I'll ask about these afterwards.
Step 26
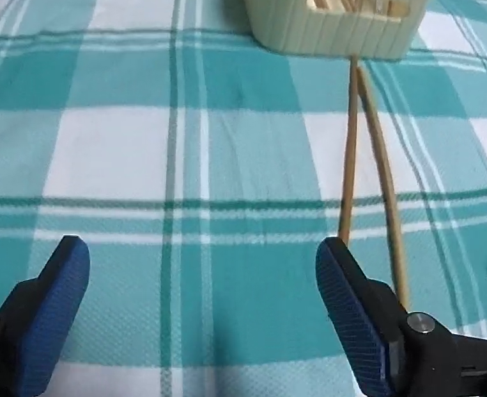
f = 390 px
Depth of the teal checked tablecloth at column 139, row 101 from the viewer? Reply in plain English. 275mm.
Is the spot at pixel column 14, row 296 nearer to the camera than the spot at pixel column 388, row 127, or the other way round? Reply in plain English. The spot at pixel column 14, row 296 is closest.
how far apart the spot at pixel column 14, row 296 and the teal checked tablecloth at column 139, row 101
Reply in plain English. ~217mm
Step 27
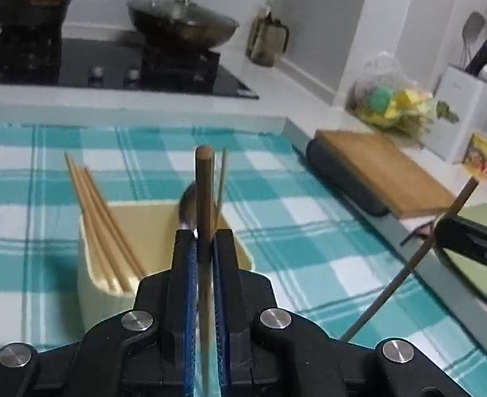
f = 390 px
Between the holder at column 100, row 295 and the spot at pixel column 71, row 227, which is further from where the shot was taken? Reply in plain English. The spot at pixel column 71, row 227 lies farther out.
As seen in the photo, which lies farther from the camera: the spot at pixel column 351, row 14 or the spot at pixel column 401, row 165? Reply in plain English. That would be the spot at pixel column 351, row 14.
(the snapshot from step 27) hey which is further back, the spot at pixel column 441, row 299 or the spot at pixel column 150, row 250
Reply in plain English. The spot at pixel column 441, row 299 is deeper.
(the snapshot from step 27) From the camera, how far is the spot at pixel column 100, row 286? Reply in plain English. Roughly 317mm.
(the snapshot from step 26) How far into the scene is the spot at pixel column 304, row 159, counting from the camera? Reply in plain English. Its depth is about 269mm.
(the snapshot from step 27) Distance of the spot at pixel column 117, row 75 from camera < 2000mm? Yes
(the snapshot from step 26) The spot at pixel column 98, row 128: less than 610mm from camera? Yes
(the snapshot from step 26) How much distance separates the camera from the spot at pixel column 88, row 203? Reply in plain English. Its depth is about 227mm.
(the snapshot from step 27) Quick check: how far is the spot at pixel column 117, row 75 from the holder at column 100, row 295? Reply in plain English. It's about 737mm.
